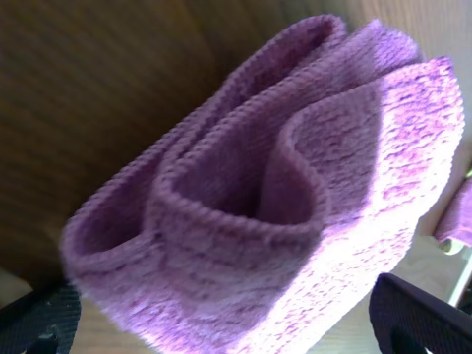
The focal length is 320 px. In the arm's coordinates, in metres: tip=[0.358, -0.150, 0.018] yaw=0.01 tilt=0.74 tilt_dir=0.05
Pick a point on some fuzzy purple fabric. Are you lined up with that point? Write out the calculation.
Fuzzy purple fabric: at (236, 239)
Spot straight below the gripper: (215, 290)
Error right in the image ≈ -0.007 m (measured parallel to the ground, though from here the point appears right of the landing spot)
Error up in the image ≈ 0.029 m
Image right, in the arm's axes = (cos(yaw), sin(yaw)) = (cos(0.01), sin(0.01)) = (1.000, 0.010)
Image up, in the arm's axes = (-sin(yaw), cos(yaw)) = (-0.010, 1.000)
Move = error right × image right + error up × image up = -0.007 × (1.000, 0.010) + 0.029 × (-0.010, 1.000) = (-0.007, 0.029) m
New position = tip + move = (0.358, -0.150) + (-0.007, 0.029) = (0.351, -0.121) m
Distance to move = √((-0.007)² + 0.029²) = 0.030 m
Lined up (within 0.02 m)? 0.030 ≥ 0.02, so no
